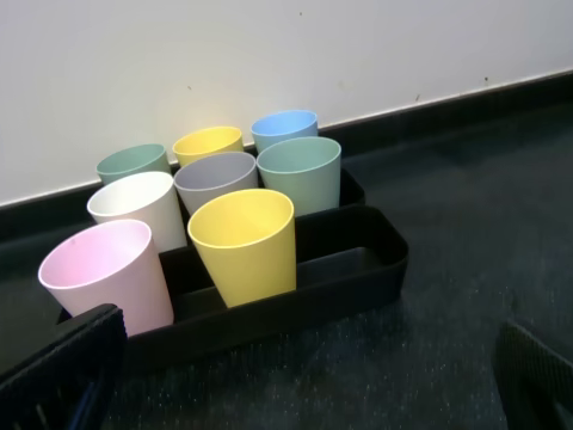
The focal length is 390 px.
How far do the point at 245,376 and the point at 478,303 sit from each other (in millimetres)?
178

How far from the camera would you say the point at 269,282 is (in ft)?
0.891

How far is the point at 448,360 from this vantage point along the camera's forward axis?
0.250 metres

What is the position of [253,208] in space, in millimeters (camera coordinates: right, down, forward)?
(-26, -5, 306)

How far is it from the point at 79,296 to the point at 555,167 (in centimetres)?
48.0

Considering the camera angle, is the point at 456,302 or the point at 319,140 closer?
the point at 456,302

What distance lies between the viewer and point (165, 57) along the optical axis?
43.5 centimetres

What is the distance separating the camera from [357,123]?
50.4 cm

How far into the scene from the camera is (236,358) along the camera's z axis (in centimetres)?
28.3

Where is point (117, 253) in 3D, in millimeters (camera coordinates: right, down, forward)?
(-131, 30, 301)

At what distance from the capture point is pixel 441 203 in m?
0.405

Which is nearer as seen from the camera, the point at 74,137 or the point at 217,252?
the point at 217,252

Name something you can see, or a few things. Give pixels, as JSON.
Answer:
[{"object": "pale pink cup", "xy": [106, 275]}, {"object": "yellow cup", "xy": [208, 143]}, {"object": "mint green cup", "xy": [300, 167]}, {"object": "light blue cup", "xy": [283, 123]}, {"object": "off-white cup", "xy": [136, 203]}, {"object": "sage green cup", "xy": [133, 161]}]

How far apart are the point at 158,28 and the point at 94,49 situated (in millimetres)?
73

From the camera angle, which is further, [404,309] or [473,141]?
[473,141]

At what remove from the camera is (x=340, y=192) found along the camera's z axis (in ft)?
1.268

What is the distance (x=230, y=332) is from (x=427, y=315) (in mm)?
145

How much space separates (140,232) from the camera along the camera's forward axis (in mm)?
291
